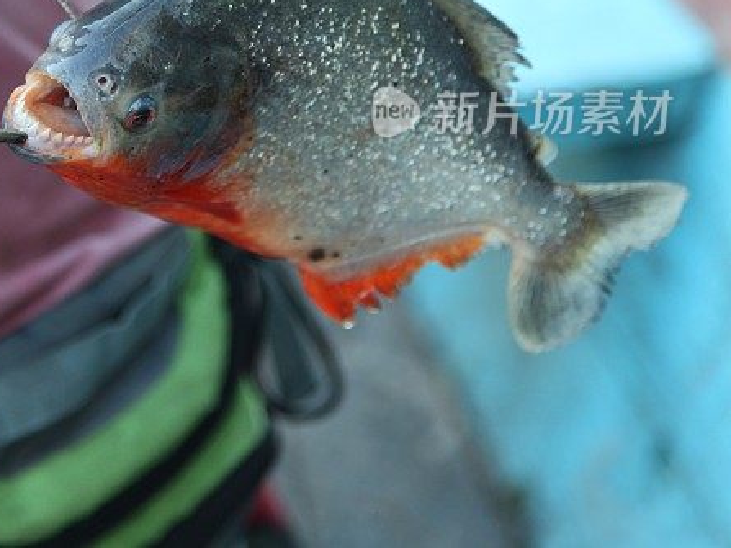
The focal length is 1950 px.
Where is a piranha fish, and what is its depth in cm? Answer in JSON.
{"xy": [308, 136], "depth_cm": 64.4}
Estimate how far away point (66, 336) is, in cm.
75.8
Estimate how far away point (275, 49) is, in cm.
62.7
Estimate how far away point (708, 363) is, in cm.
94.5
